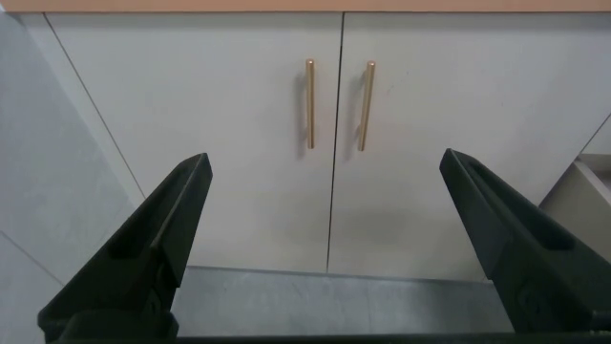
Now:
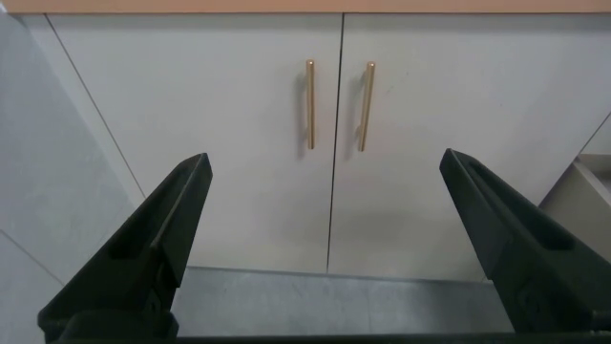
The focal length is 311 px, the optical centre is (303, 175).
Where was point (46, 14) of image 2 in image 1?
[44, 13]
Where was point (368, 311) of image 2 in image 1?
[368, 310]
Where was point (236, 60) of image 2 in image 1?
[235, 60]
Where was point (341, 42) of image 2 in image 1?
[341, 41]
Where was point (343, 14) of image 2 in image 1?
[343, 13]
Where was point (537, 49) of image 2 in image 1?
[538, 48]
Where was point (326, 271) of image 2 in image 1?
[326, 271]
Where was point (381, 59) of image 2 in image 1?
[381, 58]
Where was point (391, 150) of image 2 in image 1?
[392, 150]
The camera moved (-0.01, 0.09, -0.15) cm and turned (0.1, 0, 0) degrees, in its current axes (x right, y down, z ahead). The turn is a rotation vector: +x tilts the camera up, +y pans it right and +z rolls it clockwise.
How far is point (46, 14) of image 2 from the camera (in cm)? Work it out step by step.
Same point in image 1: (44, 13)
Lens distortion: small
Corrected for the turn = (44, 13) rotated by (-0.1, 0, 0) degrees = (44, 14)
Parallax in x = 44 - 46 = -2 px, too small to triangulate
Depth ~ 39.3 cm
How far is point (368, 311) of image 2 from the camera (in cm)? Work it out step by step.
Same point in image 1: (368, 310)
Lens distortion: small
Corrected for the turn = (368, 310) rotated by (-0.1, 0, 0) degrees = (368, 311)
Parallax in x = 368 - 368 = 0 px, too small to triangulate
Depth ~ 83.6 cm
